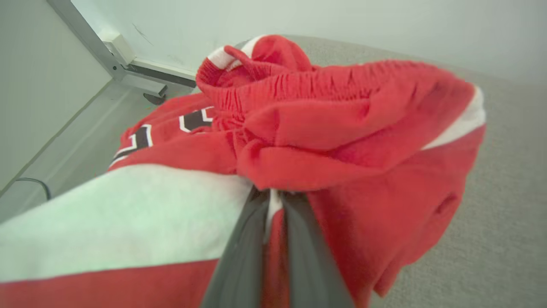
1. How far is the spot at [476, 234] from where the picture was taken, in cm? Digits only.
13.6
2. What depth would a depth sensor at the camera report for the spot at [390, 35], in cm? Digits only.
34.7
3. Report the depth value at the spot at [491, 239]. Give it in cm. Digits only.
13.4
4. the depth at the spot at [499, 165], in cm? Digits only.
16.2
5. Which sits closer to the camera, the spot at [501, 68] or the spot at [407, 274], in this frame?
spot at [407, 274]
